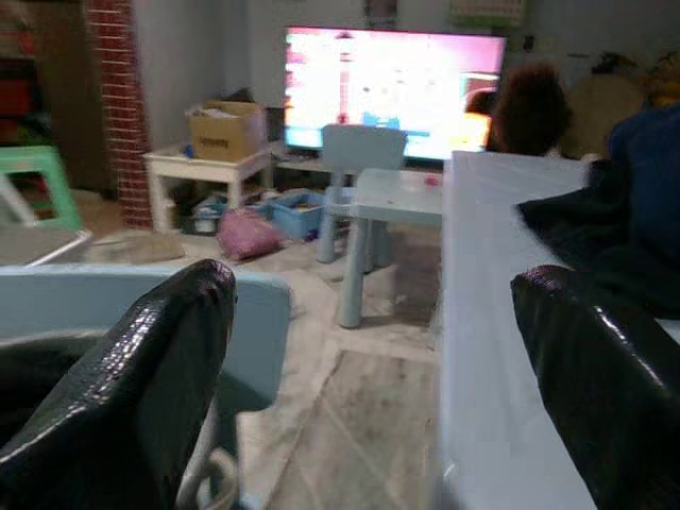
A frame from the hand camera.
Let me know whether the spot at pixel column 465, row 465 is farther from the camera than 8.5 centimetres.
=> yes
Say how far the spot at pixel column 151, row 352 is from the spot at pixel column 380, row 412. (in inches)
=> 46.9
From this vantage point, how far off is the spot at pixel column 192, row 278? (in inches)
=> 3.3
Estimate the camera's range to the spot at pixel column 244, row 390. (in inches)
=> 21.6
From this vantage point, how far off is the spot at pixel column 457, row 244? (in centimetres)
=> 39.7
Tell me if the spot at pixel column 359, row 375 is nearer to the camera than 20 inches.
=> no
